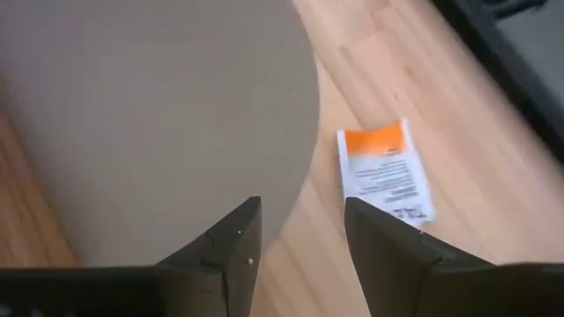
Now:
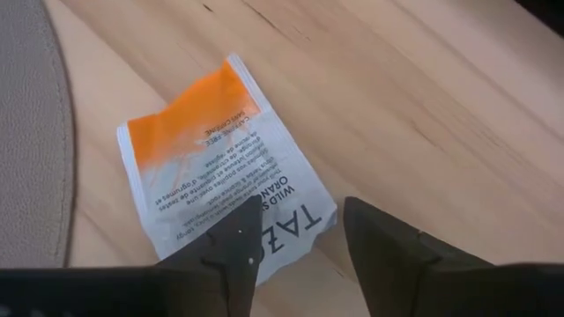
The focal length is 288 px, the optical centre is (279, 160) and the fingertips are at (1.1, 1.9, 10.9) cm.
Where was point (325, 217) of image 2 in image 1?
[428, 215]
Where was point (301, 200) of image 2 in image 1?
[420, 201]
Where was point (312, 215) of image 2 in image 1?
[422, 211]
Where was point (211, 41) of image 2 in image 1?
[391, 108]
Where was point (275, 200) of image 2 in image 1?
[406, 196]
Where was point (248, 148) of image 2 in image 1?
[400, 166]
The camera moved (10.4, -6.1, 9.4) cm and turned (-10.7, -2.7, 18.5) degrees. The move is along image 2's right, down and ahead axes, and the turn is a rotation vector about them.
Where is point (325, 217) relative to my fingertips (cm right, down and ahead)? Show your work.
Match in image 1: (428, 215)
Lens distortion: small
Without the rotation = (428, 215) rotated by (10.7, 2.7, -18.5) degrees = (446, 109)
Disparity in x = 446 - 325 = 121 px
Pixels from centre = 446 - 279 = 167 px
Depth = (focal length * move right - pixels from centre * move ahead) / disparity = (288 * 10.4 - 167 * 9.4) / 121 = (2995.2 - 1569.8) / 121 = 1425.4 / 121 = 11.8 cm
Right of the camera = (x - centre x) * depth / focal length = (325 - 279) * 11.8 / 288 = 1.9 cm
Down from the camera = (y - centre y) * depth / focal length = (217 - 160) * 11.8 / 288 = 2.3 cm
From the fingertips = (right, down, depth) - fingertips = (1.9, 2.3, 11.8) - (1.1, 1.9, 10.9) = (0.8, 0.4, 0.9) cm
If I closed now, would that point be between the fingertips? maybe
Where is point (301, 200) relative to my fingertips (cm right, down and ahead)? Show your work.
Match in image 1: (420, 201)
Lens distortion: small
Without the rotation = (420, 201) rotated by (10.7, 2.7, -18.5) degrees = (435, 98)
Disparity in x = 435 - 301 = 134 px
Pixels from centre = 435 - 279 = 156 px
Depth = (focal length * move right - pixels from centre * move ahead) / disparity = (288 * 10.4 - 156 * 9.4) / 134 = (2995.2 - 1466.4) / 134 = 1528.8 / 134 = 11.4 cm
Right of the camera = (x - centre x) * depth / focal length = (301 - 279) * 11.4 / 288 = 0.9 cm
Down from the camera = (y - centre y) * depth / focal length = (200 - 160) * 11.4 / 288 = 1.6 cm
From the fingertips = (right, down, depth) - fingertips = (0.9, 1.6, 11.4) - (1.1, 1.9, 10.9) = (-0.2, -0.3, 0.5) cm
If I closed now, would that point be between the fingertips? maybe
